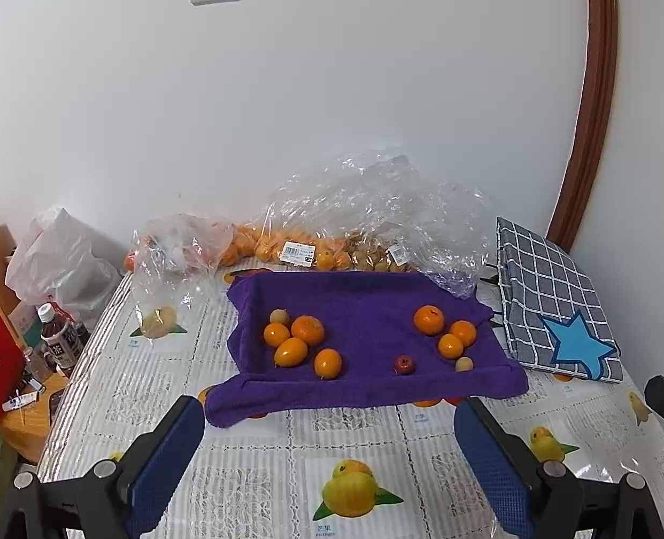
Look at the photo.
### Determine whether the point at <527, 315> is positioned farther from the camera than the point at <228, 227>.
Options: No | Yes
No

### does the point at <455, 509> sit closer to the lens than the point at <532, 70> does
Options: Yes | No
Yes

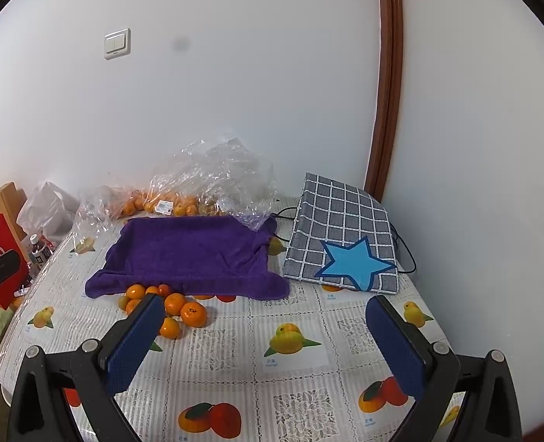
### Determine whether the point at <90, 308> is positioned farther from the camera than the point at <316, 413>.
Options: Yes | No
Yes

### does the point at <277, 342> sit closer to the lens than the point at <266, 396> does
Options: No | Yes
No

